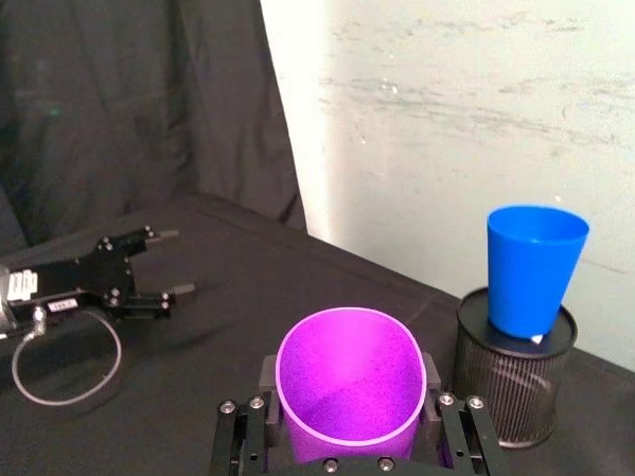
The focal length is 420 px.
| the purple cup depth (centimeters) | 17.5 |
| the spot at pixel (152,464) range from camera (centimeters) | 33.4 |
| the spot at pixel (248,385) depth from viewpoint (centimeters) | 40.4 |
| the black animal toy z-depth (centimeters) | No black animal toy visible |
